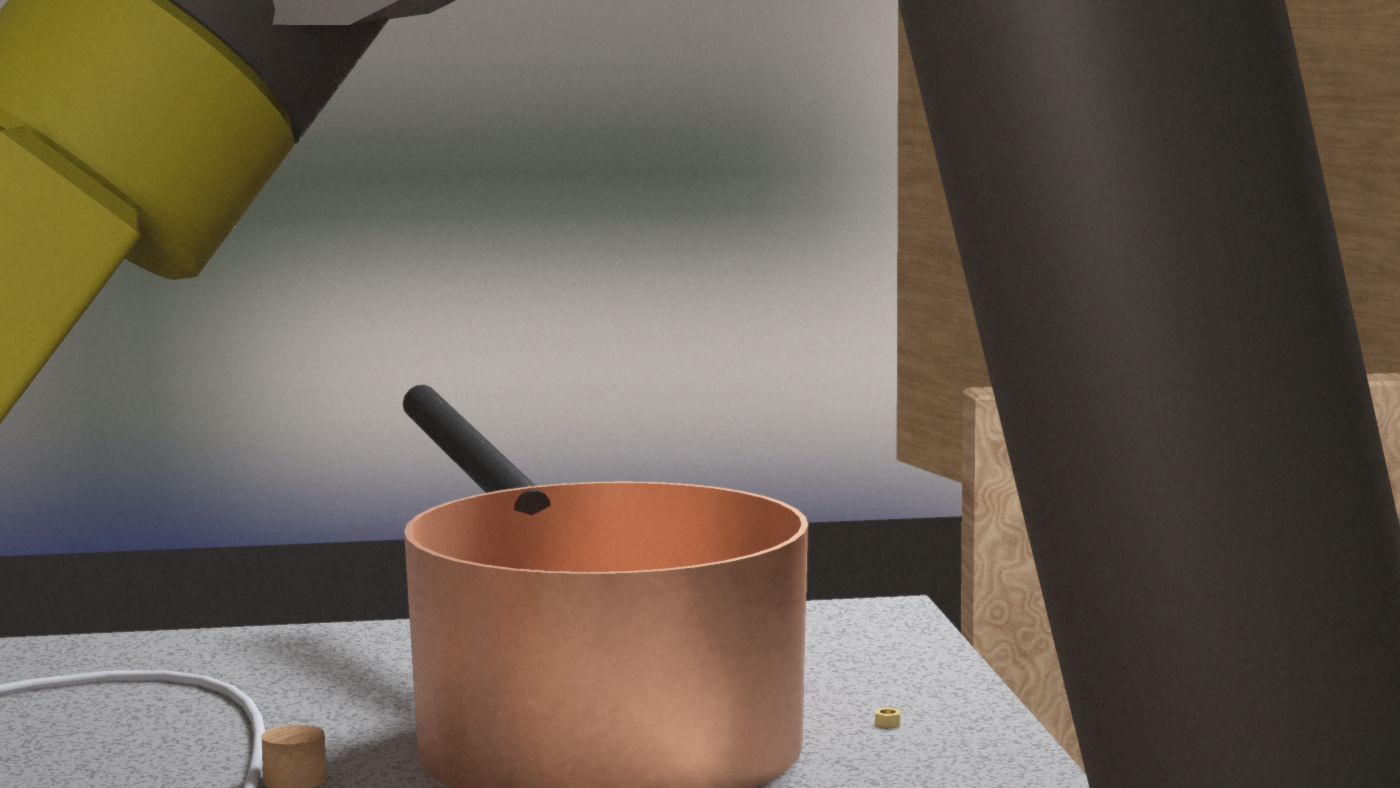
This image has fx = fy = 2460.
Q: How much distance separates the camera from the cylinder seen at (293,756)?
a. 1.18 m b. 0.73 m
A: a
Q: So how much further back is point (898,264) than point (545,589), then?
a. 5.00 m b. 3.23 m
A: a
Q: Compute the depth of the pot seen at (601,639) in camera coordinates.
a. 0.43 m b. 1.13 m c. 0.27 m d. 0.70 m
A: b
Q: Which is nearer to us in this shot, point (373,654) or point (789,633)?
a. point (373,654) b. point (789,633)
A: b
